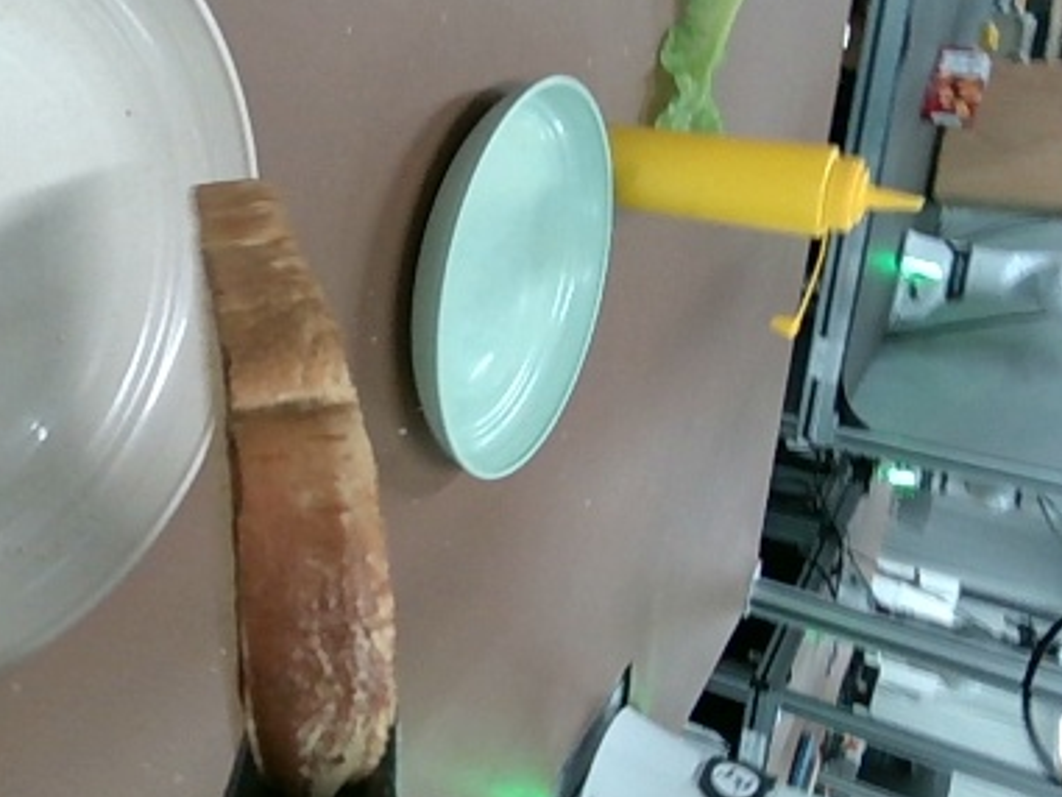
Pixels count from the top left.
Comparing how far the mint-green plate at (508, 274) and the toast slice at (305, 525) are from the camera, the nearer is the toast slice.
